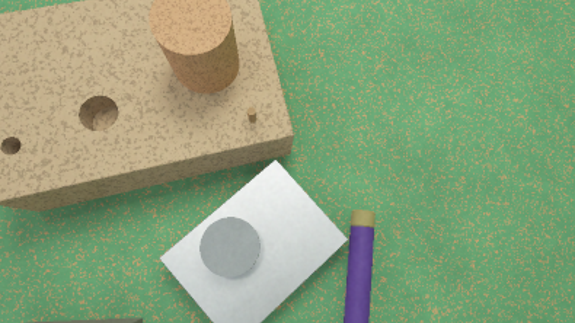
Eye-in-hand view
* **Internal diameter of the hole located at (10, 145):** 0.01 meters
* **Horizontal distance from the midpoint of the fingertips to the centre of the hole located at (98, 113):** 0.18 meters
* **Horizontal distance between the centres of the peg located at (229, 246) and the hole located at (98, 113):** 0.12 meters
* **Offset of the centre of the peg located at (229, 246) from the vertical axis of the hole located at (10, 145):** 0.14 meters
